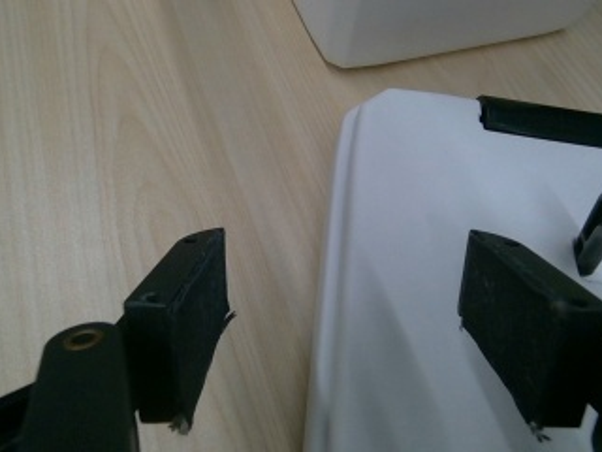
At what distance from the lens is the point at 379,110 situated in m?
0.16

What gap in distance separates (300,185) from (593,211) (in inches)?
4.17

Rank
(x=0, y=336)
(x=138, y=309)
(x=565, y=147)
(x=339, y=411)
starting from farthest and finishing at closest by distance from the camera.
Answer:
(x=565, y=147) > (x=0, y=336) > (x=339, y=411) > (x=138, y=309)

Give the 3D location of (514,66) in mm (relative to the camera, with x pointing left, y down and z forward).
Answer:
(-116, -87, 220)

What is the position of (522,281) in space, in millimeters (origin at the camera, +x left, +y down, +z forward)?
(-41, 10, 75)

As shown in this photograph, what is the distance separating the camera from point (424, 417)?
11.8 cm

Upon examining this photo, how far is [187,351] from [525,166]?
0.14m

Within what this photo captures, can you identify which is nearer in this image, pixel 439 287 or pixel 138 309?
pixel 138 309

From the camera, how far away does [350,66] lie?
0.661ft

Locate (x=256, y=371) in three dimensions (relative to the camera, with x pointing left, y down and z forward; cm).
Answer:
(1.6, 5.2, 14.6)

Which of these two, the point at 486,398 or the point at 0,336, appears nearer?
the point at 486,398

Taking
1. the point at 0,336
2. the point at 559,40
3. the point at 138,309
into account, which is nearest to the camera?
the point at 138,309

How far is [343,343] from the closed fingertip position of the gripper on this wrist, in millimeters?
33

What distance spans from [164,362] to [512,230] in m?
0.13

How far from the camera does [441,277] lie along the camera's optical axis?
137 millimetres

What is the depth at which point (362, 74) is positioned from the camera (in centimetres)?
20.8

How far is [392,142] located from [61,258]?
0.14 metres

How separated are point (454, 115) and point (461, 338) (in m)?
0.09

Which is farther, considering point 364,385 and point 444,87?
point 444,87

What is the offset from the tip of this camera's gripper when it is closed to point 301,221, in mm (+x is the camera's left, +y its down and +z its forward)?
(9, -8, 59)

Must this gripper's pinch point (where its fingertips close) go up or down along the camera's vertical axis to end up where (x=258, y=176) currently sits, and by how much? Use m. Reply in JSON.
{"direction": "up", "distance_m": 0.028}

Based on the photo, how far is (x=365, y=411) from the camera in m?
0.12

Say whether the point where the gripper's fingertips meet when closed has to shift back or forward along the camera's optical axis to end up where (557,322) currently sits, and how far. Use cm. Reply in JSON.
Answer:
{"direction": "back", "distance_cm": 4.7}

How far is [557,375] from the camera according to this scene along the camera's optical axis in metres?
0.07

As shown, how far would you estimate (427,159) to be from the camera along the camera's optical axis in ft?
0.51

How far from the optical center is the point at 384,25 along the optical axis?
178 mm
